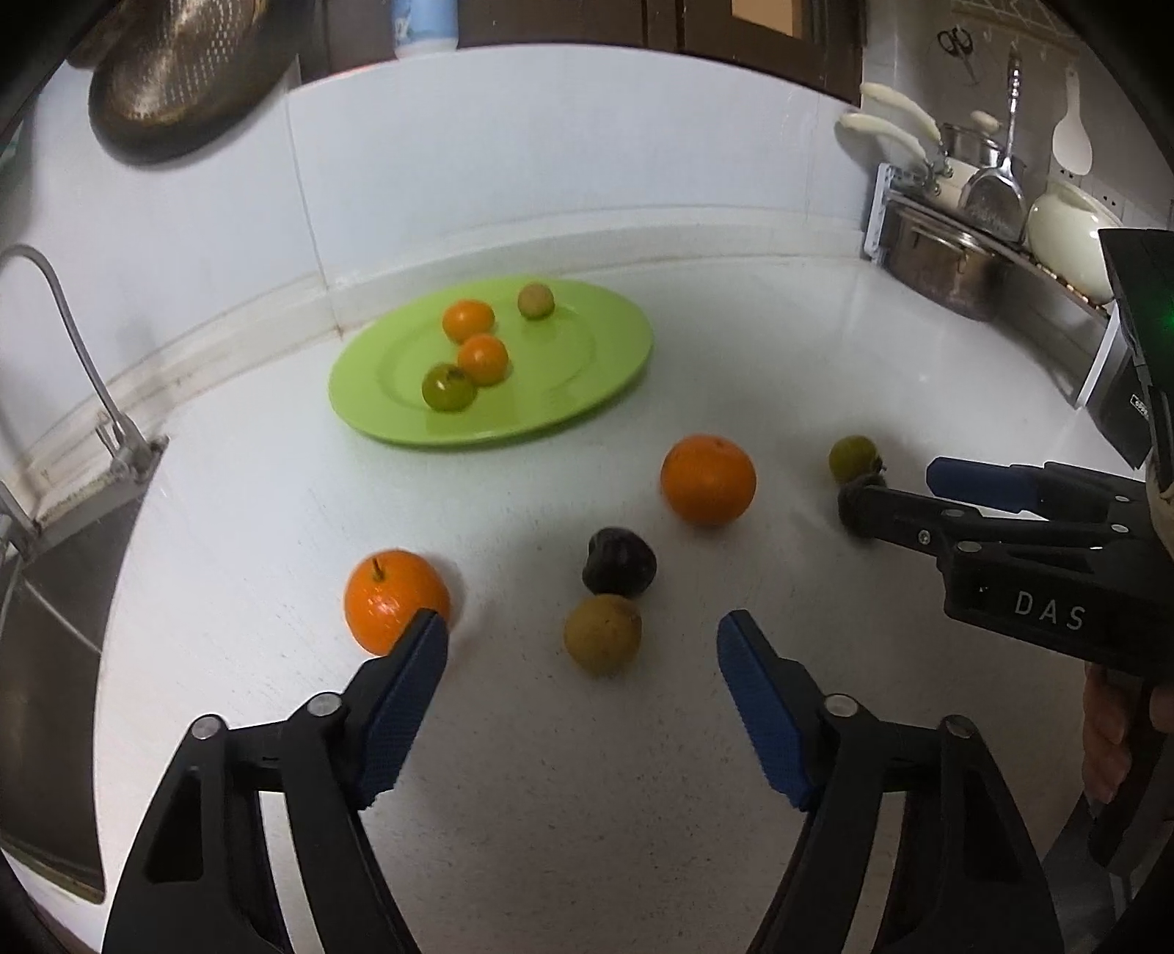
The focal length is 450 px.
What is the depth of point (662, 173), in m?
0.376
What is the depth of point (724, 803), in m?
0.115
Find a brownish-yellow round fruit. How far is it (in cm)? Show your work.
Location: (601, 634)
Edge pixels: (576, 661), (634, 603)
Span in pixels = √((634 - 576)² + (661 - 603)²) = 82 px
Physical span ≈ 2.7 cm
Depth = focal length × physical span / span in pixels = 450 × 2.7 / 82 = 14.8 cm
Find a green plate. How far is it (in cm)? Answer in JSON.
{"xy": [572, 359], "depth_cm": 28.0}
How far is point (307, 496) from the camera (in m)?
0.214
